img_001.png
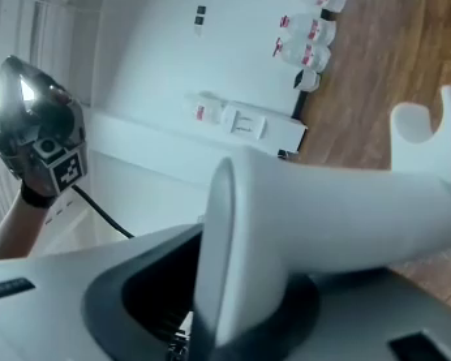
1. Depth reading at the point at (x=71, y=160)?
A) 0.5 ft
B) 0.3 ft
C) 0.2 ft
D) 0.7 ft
D)
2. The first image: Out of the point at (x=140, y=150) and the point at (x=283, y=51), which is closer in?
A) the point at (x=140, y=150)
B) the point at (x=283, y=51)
B)
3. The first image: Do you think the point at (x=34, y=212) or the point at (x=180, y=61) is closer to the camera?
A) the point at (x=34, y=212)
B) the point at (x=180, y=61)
A)
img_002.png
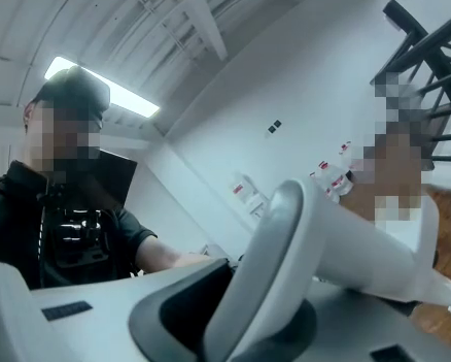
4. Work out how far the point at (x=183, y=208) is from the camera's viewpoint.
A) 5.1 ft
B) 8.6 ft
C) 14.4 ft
B)
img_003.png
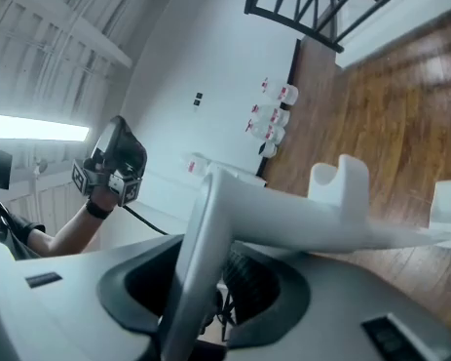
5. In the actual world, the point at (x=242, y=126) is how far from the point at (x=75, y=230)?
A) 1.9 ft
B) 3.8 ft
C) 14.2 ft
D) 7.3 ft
D)
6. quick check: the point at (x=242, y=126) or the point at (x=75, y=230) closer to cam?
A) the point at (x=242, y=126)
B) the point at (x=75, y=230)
B)
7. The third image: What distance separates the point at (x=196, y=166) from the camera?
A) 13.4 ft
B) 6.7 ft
B)
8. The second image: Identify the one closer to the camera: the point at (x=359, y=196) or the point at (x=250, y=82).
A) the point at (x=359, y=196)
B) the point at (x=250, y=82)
A)
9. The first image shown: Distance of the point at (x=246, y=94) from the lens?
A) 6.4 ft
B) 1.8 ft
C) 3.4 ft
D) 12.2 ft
A)
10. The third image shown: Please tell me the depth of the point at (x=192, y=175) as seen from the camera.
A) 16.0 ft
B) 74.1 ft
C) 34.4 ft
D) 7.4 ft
D)
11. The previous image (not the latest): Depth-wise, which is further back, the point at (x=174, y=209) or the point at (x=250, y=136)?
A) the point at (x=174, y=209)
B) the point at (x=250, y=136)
A)
